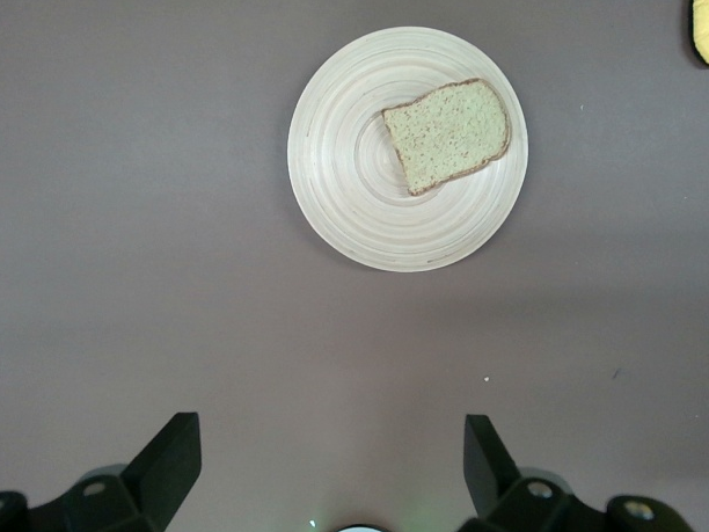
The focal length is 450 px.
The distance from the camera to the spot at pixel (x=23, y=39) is 0.61 m.
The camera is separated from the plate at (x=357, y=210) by 0.61 m.
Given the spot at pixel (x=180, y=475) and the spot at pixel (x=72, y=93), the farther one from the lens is the spot at pixel (x=72, y=93).
